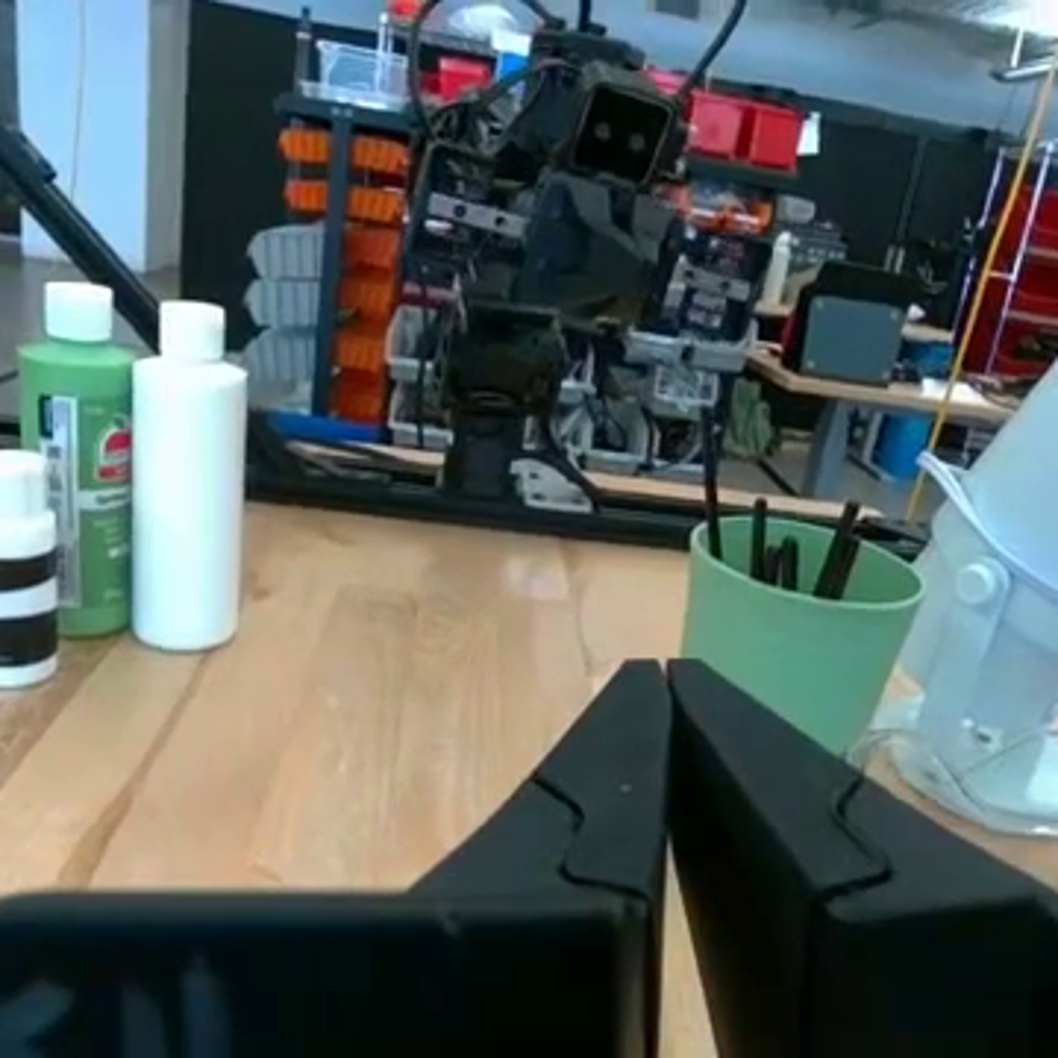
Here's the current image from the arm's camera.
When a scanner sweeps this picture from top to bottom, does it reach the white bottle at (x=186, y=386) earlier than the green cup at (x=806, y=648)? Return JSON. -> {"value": "yes"}
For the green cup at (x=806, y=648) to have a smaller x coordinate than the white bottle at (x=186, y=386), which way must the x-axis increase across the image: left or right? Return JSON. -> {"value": "left"}
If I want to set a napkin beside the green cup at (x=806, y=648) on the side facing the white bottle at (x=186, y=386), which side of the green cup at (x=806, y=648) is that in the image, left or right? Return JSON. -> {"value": "left"}
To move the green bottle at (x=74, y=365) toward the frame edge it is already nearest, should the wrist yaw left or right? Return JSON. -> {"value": "right"}
